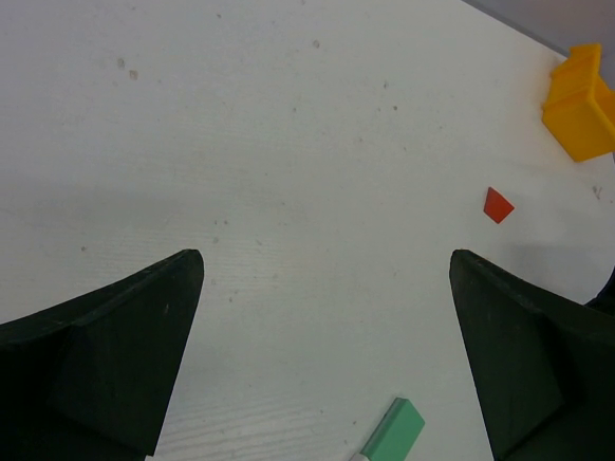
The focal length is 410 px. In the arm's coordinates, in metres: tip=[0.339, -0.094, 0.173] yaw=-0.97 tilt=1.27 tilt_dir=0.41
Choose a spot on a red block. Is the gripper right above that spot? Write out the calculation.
Red block: at (497, 207)
Going straight down, the gripper lands at: (197, 322)
Offset right in the picture ≈ 0.343 m
Offset up in the picture ≈ 0.157 m
Picture right, in the arm's axes = (cos(yaw), sin(yaw)) = (cos(-0.97), sin(-0.97)) = (0.565, -0.825)
Picture up, in the arm's axes = (-sin(yaw), cos(yaw)) = (0.825, 0.565)
Move = offset right × picture right + offset up × picture up = 0.343 × (0.565, -0.825) + 0.157 × (0.825, 0.565) = (0.323, -0.194) m
New position = tip + move = (0.339, -0.094) + (0.323, -0.194) = (0.662, -0.288) m
Length of the move = √(0.323² + (-0.194)²) = 0.377 m
Lined up (within 0.02 m)? 0.377 ≥ 0.02, so no
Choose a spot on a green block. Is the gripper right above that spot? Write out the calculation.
Green block: at (391, 442)
Going straight down, the gripper lands at: (197, 322)
Offset right in the picture ≈ 0.167 m
Offset up in the picture ≈ -0.087 m
Picture right, in the arm's axes = (cos(yaw), sin(yaw)) = (cos(-0.97), sin(-0.97)) = (0.565, -0.825)
Picture up, in the arm's axes = (-sin(yaw), cos(yaw)) = (0.825, 0.565)
Move = offset right × picture right + offset up × picture up = 0.167 × (0.565, -0.825) + (-0.087) × (0.825, 0.565) = (0.023, -0.187) m
New position = tip + move = (0.339, -0.094) + (0.023, -0.187) = (0.362, -0.281) m
Length of the move = √(0.023² + (-0.187)²) = 0.188 m
Lined up (within 0.02 m)? 0.188 ≥ 0.02, so no
